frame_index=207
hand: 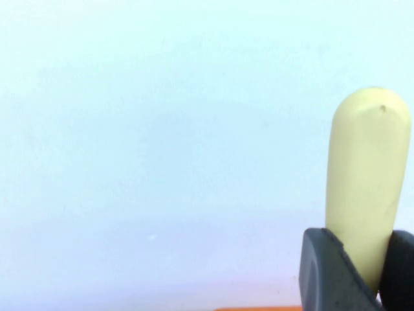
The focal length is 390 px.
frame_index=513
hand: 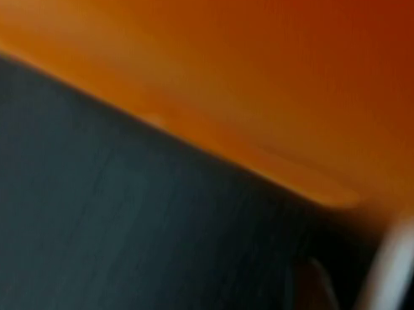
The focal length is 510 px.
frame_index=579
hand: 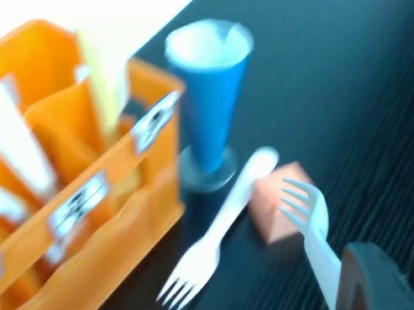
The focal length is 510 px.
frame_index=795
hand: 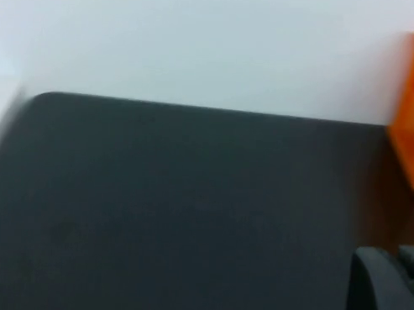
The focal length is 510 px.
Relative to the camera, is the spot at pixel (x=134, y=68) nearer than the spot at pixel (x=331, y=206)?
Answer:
No.
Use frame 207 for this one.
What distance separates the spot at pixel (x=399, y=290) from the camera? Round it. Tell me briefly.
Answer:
I'd say 10 centimeters.
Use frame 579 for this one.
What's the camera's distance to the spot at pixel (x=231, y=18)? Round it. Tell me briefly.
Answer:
70 centimeters, roughly.
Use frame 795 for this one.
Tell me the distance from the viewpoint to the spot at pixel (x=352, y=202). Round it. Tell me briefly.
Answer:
It's roughly 47 centimeters from the lens.
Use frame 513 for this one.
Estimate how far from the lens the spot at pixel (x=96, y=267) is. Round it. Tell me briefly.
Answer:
Somewhere near 14 centimeters.
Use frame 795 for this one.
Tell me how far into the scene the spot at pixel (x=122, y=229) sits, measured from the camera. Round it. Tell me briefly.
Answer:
Maybe 40 centimeters.
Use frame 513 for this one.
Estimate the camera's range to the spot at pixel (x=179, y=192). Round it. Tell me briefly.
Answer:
The camera is 14 centimeters from the spot at pixel (x=179, y=192).
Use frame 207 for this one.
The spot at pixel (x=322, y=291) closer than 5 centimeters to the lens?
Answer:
No.
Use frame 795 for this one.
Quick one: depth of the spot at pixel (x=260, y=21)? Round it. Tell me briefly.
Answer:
Roughly 53 centimeters from the viewpoint.
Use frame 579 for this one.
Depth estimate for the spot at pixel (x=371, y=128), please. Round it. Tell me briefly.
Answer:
The depth is 55 centimeters.
